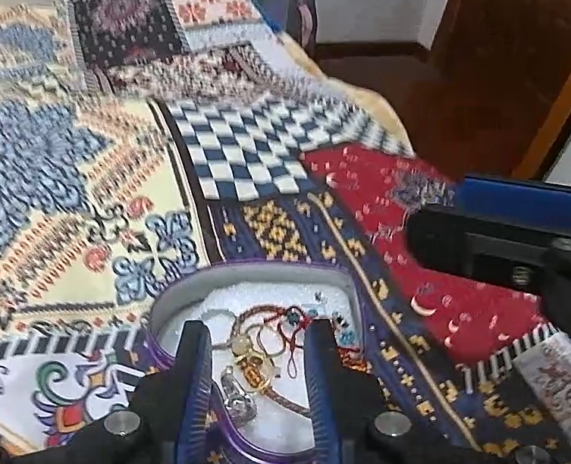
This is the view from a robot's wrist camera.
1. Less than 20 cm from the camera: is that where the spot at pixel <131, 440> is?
yes
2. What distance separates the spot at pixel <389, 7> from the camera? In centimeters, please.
186.1 cm
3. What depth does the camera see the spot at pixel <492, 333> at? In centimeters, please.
24.8 cm
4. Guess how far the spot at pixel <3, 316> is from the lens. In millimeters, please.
192 mm
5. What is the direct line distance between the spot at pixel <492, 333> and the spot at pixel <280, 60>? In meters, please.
0.474 m
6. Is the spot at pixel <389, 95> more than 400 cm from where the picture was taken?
no
